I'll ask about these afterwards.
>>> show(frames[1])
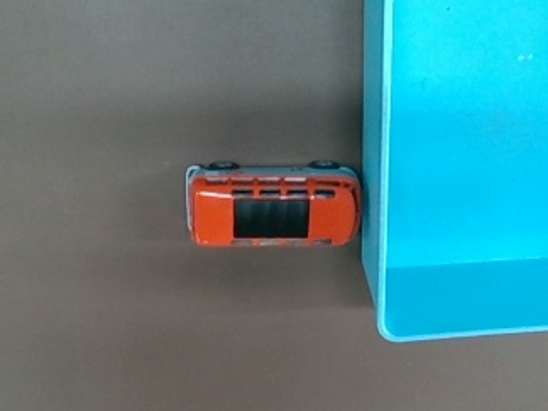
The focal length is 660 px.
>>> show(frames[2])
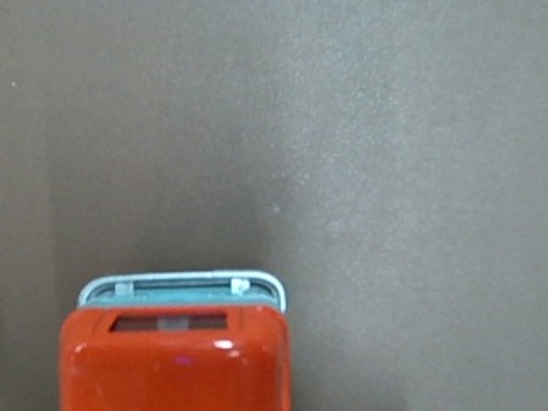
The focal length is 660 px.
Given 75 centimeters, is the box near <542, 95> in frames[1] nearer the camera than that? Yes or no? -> Yes
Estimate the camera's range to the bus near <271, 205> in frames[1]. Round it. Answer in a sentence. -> From where the picture was taken, the bus near <271, 205> in frames[1] is about 44 centimeters away.
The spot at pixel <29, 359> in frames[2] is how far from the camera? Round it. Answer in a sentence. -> The picture puts the spot at pixel <29, 359> in frames[2] at a depth of 17 centimeters.
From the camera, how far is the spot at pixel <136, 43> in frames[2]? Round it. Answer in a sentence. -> The spot at pixel <136, 43> in frames[2] appears at a camera distance of 17 centimeters.
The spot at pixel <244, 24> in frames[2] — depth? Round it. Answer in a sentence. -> From the lens, the spot at pixel <244, 24> in frames[2] is about 17 centimeters away.
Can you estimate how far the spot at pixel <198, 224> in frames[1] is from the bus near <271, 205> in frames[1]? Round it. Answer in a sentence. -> In the real scene, the bus near <271, 205> in frames[1] and the spot at pixel <198, 224> in frames[1] are separated by 5 centimeters, point to point.
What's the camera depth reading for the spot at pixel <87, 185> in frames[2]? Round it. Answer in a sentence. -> The spot at pixel <87, 185> in frames[2] sits 17 centimeters from the camera.
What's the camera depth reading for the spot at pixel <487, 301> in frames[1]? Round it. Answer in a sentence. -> From where the picture was taken, the spot at pixel <487, 301> in frames[1] is about 45 centimeters away.
